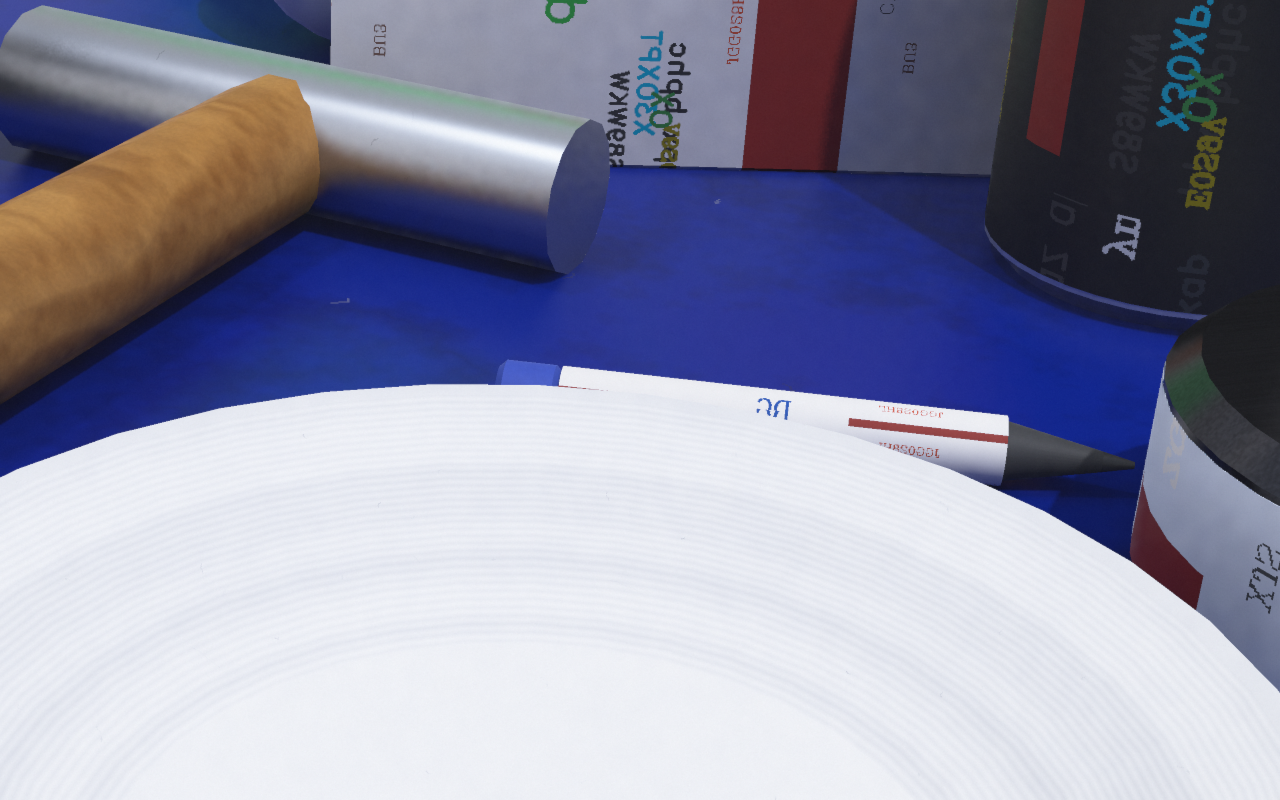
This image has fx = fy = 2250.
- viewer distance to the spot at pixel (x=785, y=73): 16.9 inches
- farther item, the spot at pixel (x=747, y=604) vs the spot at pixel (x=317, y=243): the spot at pixel (x=317, y=243)
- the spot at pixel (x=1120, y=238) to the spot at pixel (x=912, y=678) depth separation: 4.4 inches
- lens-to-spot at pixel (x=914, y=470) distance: 11.2 inches
